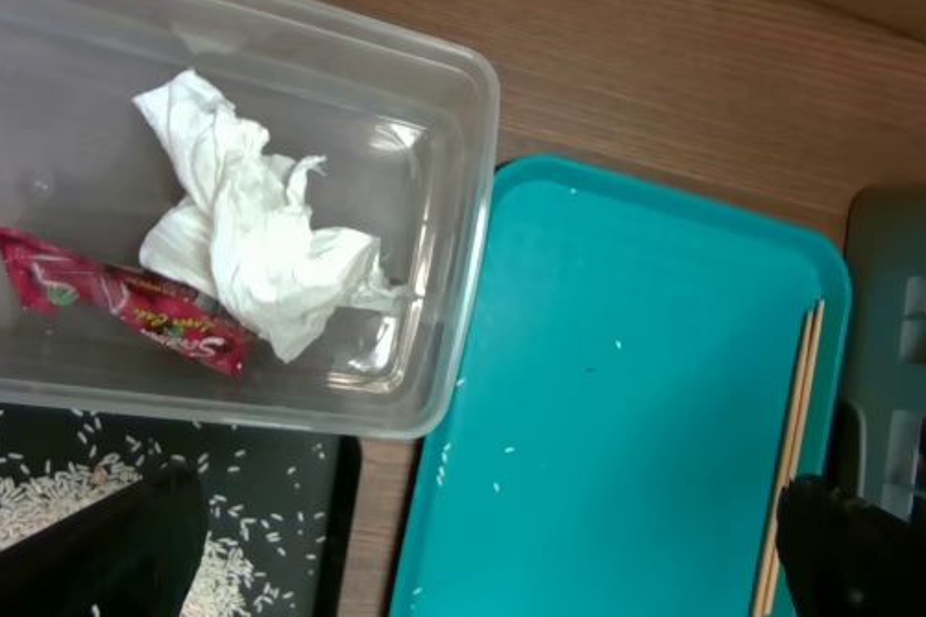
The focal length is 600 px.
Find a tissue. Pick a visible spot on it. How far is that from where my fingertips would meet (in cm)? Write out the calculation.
Where the fingertips would meet: pixel (491, 499), depth ≈ 9.5 cm
Tissue: pixel (231, 241), depth ≈ 30.0 cm
Ahead = object depth − fingertip depth = 30.0 − 9.5 = 20.5 cm
Right of the fingertips ≈ -13.2 cm
Down from the fingertips ≈ -5.7 cm
Distance = √(ahead² + right² + down²) = √(20.5² + (-13.2)² + (-5.7)²) = 25.0 cm
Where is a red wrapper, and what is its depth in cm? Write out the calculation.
Pixel: (60, 281)
Opposite edges: (5, 263), (248, 342)
Apparent size = √((248 − 5)² + (342 − 263)²) = 256 px
True size ≈ 12.9 cm
Depth = focal length × true size / apparent size = 600 × 12.9 / 256 = 30.2 cm
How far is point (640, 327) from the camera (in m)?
0.42
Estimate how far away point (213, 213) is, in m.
0.30
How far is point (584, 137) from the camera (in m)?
0.41
